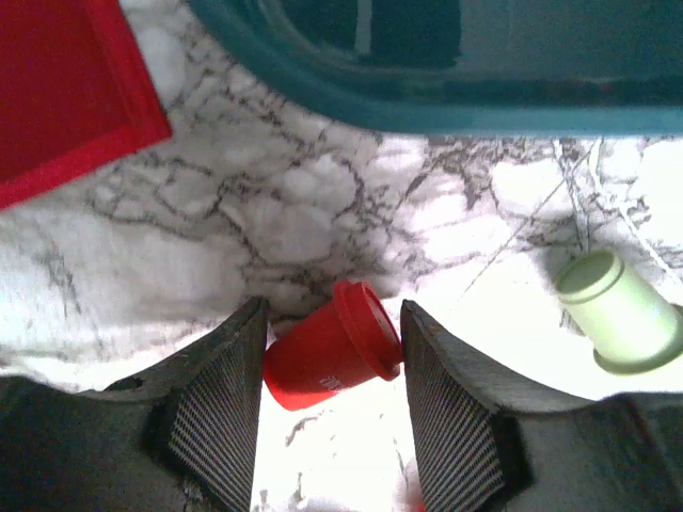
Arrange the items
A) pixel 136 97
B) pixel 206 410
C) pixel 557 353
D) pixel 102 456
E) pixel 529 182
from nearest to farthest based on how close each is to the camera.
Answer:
pixel 102 456, pixel 206 410, pixel 136 97, pixel 529 182, pixel 557 353

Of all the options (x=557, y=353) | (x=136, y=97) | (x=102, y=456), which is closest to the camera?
(x=102, y=456)

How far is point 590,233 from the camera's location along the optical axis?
16.1 centimetres

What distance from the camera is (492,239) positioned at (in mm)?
157

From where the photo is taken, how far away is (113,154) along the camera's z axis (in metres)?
0.132

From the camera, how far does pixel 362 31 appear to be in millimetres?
129

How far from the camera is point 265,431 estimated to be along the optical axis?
10.9 cm

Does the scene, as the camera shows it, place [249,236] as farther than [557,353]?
No

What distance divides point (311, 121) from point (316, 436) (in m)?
0.125

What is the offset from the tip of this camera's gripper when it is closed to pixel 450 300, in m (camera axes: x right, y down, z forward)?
(0.049, -0.001, 0.012)

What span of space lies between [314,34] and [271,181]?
4.8 centimetres

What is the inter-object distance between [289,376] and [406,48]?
4.33 inches

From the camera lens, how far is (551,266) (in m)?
0.163

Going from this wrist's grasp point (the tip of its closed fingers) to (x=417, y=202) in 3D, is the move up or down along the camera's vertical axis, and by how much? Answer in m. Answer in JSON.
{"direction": "up", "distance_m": 0.038}

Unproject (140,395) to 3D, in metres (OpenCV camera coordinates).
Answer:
(-0.032, 0.022, 0.067)

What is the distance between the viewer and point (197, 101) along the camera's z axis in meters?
0.132

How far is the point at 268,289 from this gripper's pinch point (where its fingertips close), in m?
0.021

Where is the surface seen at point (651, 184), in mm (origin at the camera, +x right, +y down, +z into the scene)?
(119, -28, 158)

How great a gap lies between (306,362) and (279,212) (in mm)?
52

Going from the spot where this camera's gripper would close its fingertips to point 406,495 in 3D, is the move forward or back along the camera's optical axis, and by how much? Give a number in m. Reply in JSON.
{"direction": "forward", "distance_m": 0.037}

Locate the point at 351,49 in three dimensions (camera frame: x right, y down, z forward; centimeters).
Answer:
(0.3, -6.5, 13.0)

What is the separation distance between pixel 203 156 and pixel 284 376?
0.076 m

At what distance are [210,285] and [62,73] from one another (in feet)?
0.260

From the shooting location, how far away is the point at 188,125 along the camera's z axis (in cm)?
13.4

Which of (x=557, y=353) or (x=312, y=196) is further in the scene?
(x=557, y=353)

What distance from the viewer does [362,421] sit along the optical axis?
0.570 feet

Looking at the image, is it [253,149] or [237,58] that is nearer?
[237,58]
